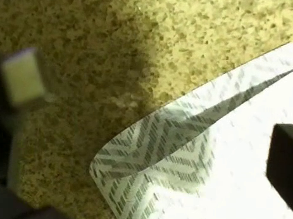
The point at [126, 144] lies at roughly 14.1 inches from the camera.
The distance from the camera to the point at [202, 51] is 13.5 inches.
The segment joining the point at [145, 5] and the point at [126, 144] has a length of 4.1 inches.
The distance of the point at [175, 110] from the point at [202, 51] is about 1.9 inches.
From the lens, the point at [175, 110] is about 14.0 inches away.
